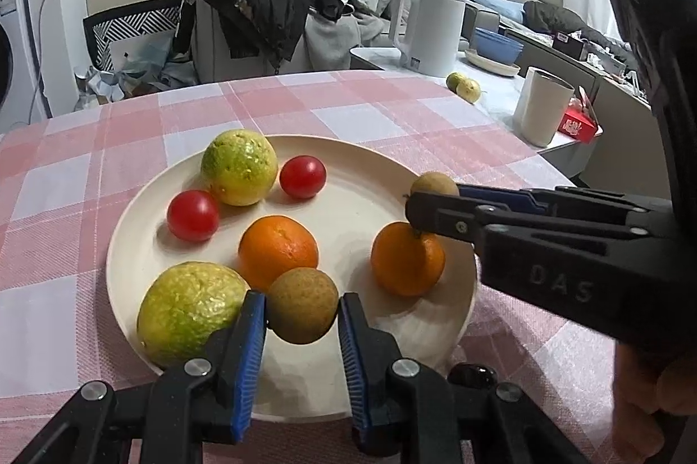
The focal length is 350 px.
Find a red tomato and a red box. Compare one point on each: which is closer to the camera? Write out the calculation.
Red tomato: pixel (303, 175), depth ≈ 25.6 cm
Red box: pixel (578, 124), depth ≈ 67.8 cm
Comparison: 25.6 < 67.8
Answer: red tomato
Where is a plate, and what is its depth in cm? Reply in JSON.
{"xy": [493, 66], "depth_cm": 99.3}
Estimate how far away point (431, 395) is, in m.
0.068
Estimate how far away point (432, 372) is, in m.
0.076
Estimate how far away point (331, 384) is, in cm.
15.5
